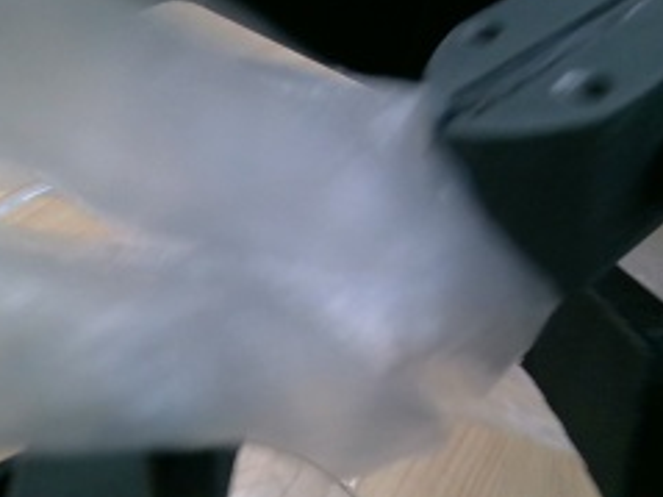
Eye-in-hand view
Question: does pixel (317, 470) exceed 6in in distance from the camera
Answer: yes

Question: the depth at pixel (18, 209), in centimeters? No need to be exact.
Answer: 35

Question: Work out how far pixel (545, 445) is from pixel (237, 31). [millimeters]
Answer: 438

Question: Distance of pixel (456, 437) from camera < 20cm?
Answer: no

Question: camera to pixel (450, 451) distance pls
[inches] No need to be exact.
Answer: 12

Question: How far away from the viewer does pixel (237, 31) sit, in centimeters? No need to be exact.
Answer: 56

